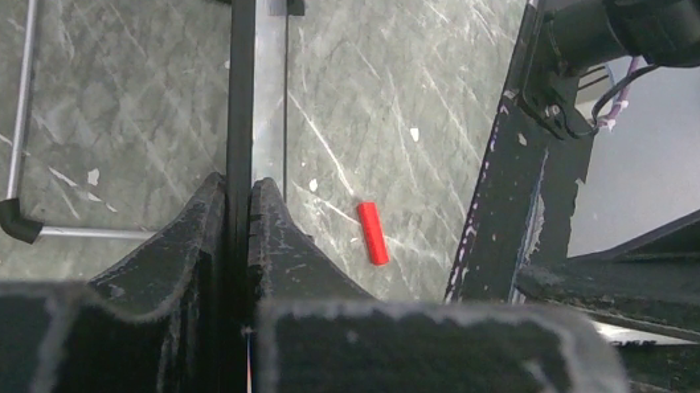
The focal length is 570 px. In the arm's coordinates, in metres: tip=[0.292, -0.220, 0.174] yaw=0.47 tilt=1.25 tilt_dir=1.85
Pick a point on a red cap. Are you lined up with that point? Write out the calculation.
Red cap: pixel (368, 211)
Where the gripper would land, going straight down: (85, 241)
Error right in the image ~ 0.181 m
Error up in the image ~ 0.031 m
Image right, in the arm's axes = (cos(yaw), sin(yaw)) = (cos(0.47), sin(0.47)) = (0.892, 0.453)
Image up, in the arm's axes = (-sin(yaw), cos(yaw)) = (-0.453, 0.892)
Move = error right * image right + error up * image up = 0.181 * (0.892, 0.453) + 0.031 * (-0.453, 0.892) = (0.147, 0.110) m
Target = tip + move = (0.292, -0.220) + (0.147, 0.110) = (0.439, -0.110) m
Length of the move = sqrt(0.147**2 + 0.110**2) = 0.184 m
Lined up (within 0.02 m)? 0.184 >= 0.02, so no
